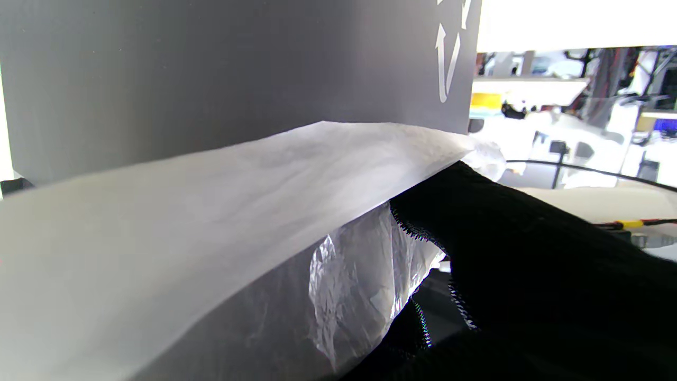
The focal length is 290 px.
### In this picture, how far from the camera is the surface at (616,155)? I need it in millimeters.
around 1497 mm

